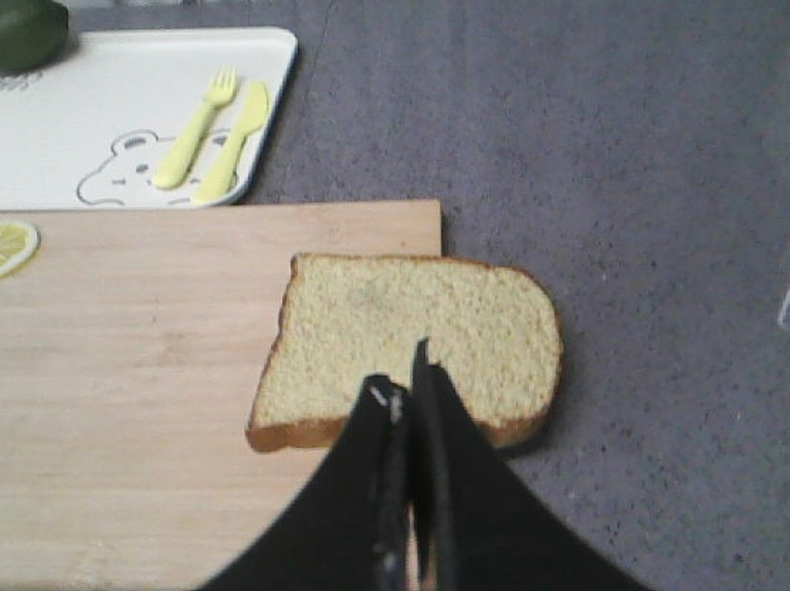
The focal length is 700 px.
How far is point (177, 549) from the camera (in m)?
0.292
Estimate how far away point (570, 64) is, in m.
0.596
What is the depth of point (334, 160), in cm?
51.3
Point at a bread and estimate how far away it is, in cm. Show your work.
Pixel: (356, 315)
Opposite edges: (270, 352), (560, 352)
Apparent size = 560 - 270 = 290 px
Actual size ~ 14.0 cm
Distance = focal length * actual size / apparent size = 700 * 14.0 / 290 = 33.8 cm
